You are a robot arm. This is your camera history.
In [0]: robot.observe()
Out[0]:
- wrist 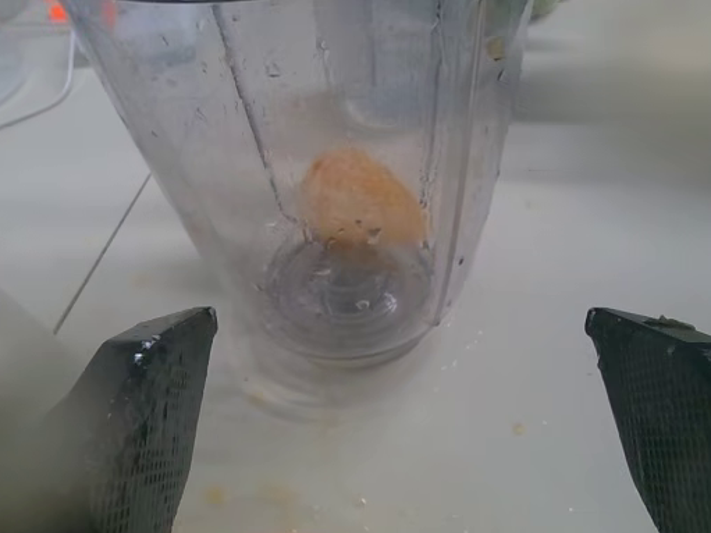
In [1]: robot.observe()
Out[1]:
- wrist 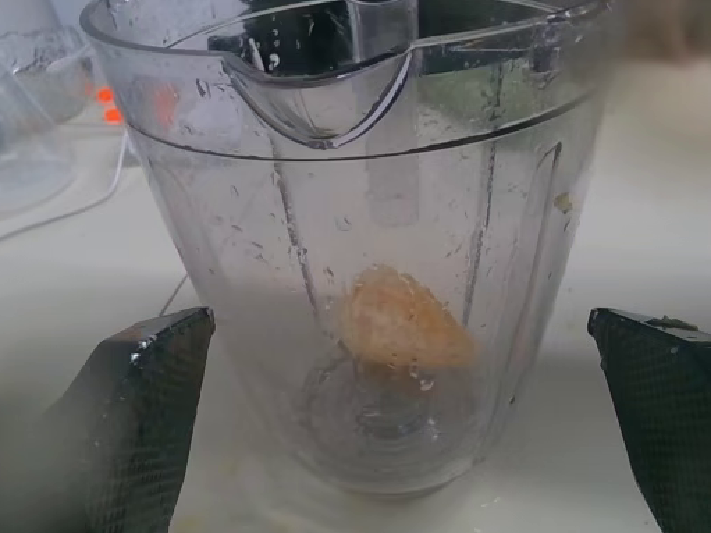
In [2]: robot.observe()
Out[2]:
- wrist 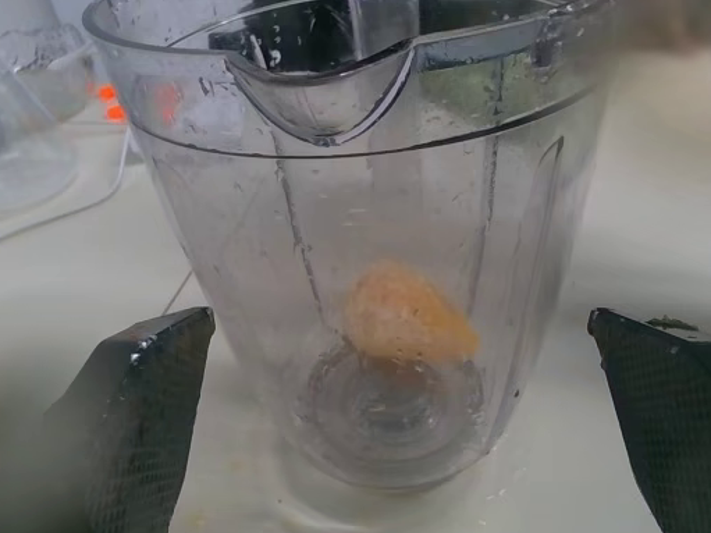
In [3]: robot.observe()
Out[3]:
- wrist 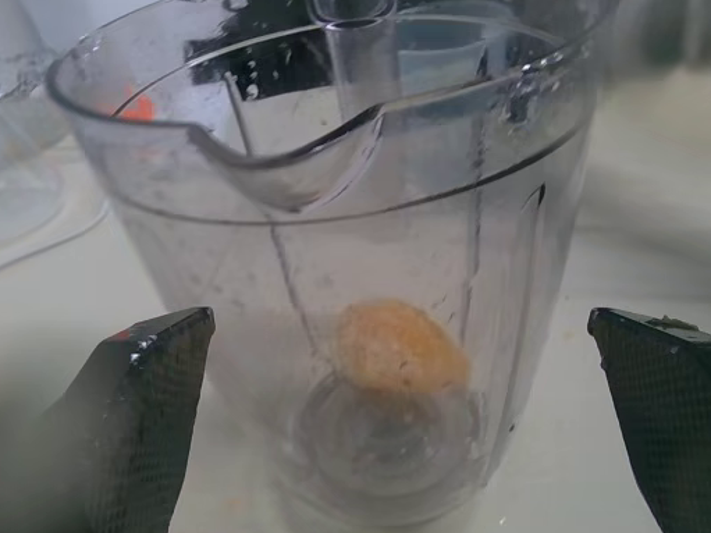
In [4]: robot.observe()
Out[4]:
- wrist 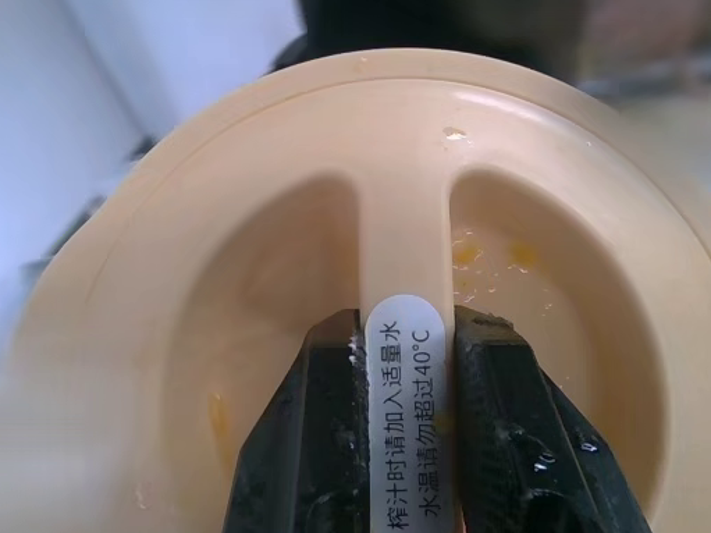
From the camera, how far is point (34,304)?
10.2 centimetres.
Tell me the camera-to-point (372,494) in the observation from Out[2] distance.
21.1 centimetres.
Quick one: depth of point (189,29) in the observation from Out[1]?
16.4 centimetres.
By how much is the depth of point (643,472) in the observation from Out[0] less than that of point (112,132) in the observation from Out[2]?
42.9 centimetres.
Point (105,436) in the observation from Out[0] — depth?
5.9 centimetres.
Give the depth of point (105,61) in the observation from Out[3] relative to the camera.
14.0 centimetres.
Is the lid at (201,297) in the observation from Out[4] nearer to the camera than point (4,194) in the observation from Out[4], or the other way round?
The lid at (201,297) in the observation from Out[4].
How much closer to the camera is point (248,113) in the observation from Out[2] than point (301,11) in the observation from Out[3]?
9.3 centimetres.
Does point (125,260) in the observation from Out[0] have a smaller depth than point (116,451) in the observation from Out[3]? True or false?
False.
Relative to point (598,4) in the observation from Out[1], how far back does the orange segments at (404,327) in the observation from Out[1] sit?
4.7 centimetres.
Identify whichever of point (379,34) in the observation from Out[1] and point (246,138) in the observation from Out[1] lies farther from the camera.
Point (379,34) in the observation from Out[1].
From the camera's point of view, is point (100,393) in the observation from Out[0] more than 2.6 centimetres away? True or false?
True.
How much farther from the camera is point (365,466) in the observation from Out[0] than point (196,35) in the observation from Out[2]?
3.1 centimetres.
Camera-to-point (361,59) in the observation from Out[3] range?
18.7 centimetres.
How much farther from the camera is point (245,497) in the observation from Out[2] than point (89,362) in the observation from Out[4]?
12.0 centimetres.
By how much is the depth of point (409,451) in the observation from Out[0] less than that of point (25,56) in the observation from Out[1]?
35.1 centimetres.
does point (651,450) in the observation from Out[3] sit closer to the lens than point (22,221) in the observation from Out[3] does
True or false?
True.
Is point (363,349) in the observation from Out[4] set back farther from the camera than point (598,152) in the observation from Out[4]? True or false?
False.
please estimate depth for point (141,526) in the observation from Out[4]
8.6 centimetres.
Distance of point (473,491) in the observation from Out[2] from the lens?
20.8 centimetres.
